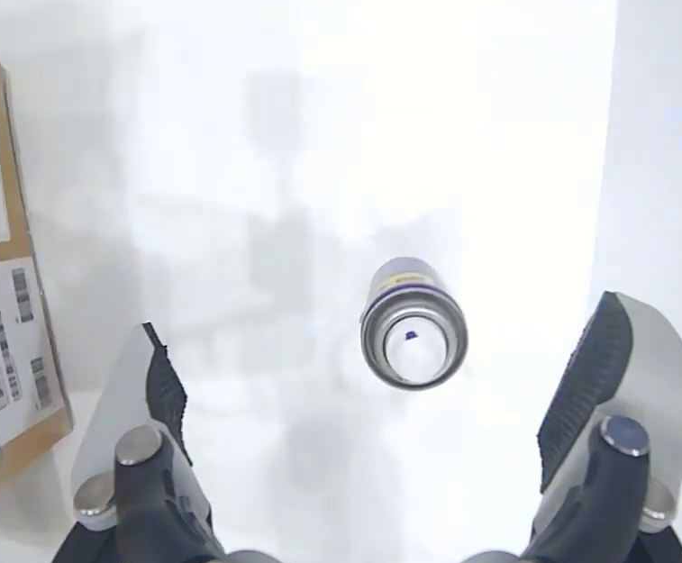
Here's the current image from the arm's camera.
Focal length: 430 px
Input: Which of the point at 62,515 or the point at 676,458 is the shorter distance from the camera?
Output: the point at 676,458
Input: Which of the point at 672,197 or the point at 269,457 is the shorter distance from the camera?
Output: the point at 269,457
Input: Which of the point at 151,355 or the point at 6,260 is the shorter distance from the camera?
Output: the point at 151,355
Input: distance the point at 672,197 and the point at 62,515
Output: 973 millimeters
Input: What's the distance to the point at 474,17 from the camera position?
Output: 220 millimeters
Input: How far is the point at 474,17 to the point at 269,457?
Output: 295 millimeters
